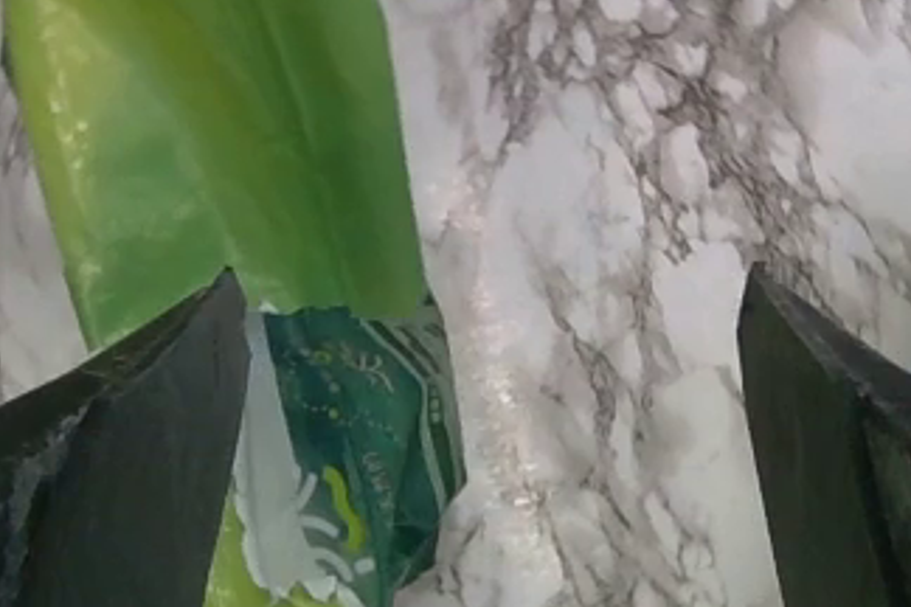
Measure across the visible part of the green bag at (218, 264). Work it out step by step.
Actual size ≈ 7.6 cm
Opposite edges: (74, 301), (412, 217)
Size in pixels = √((412 − 74)² + (301 − 217)²) = 348 px
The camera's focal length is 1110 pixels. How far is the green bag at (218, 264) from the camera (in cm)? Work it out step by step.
Depth = focal length × actual size ÷ size in pixels = 1110 × 7.6 ÷ 348 = 24.2 cm
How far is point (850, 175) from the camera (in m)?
0.51
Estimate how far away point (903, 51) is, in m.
0.54
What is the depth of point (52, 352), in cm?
44.6
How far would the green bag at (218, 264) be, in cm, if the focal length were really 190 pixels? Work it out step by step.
Depth = focal length × actual size ÷ size in pixels = 190 × 7.6 ÷ 348 = 4.1 cm
